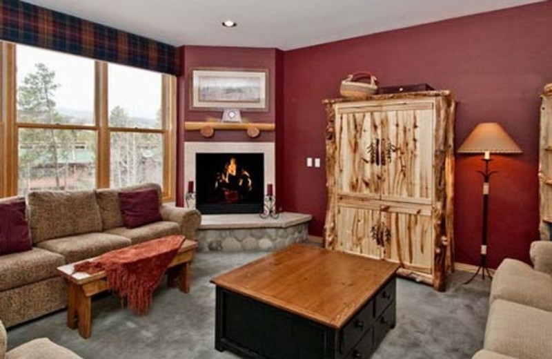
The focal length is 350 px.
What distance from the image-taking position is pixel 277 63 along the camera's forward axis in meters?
4.93

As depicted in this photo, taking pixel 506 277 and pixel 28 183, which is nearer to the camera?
pixel 506 277

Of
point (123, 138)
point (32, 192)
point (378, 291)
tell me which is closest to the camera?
point (378, 291)

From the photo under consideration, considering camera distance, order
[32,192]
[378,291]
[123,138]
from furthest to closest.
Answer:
1. [123,138]
2. [32,192]
3. [378,291]

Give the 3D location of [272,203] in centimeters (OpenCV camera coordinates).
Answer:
(-4, 33, 489)

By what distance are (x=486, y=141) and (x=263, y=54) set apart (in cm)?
301

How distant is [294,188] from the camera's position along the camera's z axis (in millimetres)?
5094

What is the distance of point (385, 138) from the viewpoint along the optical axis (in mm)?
3576

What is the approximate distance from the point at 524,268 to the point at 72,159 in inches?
174

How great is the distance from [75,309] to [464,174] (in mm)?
3756

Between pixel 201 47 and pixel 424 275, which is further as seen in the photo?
pixel 201 47

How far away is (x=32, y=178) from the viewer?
12.3 feet

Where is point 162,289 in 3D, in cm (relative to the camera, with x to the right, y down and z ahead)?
(-103, 100, 321)

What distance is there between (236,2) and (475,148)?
8.62ft

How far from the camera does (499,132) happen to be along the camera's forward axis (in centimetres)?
319

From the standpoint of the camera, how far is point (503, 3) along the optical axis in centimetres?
336

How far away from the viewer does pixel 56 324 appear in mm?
2562

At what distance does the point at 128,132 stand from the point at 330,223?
111 inches

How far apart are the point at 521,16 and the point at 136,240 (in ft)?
14.1

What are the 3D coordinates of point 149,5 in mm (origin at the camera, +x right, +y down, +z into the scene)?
(-1261, -1735, 3510)

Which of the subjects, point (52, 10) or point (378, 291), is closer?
point (378, 291)

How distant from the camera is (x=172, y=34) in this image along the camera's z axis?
4.37 m

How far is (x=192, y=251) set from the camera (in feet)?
10.4
